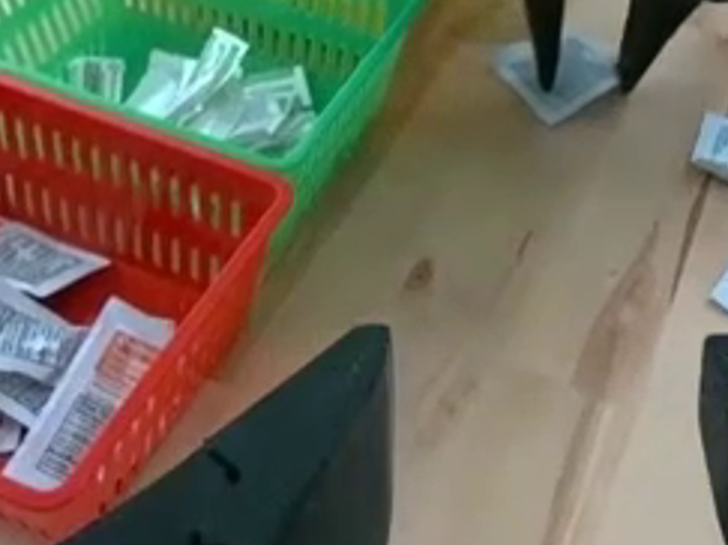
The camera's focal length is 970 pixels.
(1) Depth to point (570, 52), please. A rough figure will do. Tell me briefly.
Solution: The camera depth at point (570, 52) is 42 cm.
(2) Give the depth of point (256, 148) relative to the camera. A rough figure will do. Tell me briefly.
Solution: Point (256, 148) lies at roughly 35 cm from the camera.
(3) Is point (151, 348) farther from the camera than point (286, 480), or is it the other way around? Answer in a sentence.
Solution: Between point (151, 348) and point (286, 480), the object deeper in the scene is point (151, 348).
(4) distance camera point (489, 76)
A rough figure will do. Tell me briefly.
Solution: Point (489, 76) lies at roughly 41 cm from the camera.
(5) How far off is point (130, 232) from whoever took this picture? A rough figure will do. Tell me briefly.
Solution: Point (130, 232) has a depth from the camera of 32 cm.
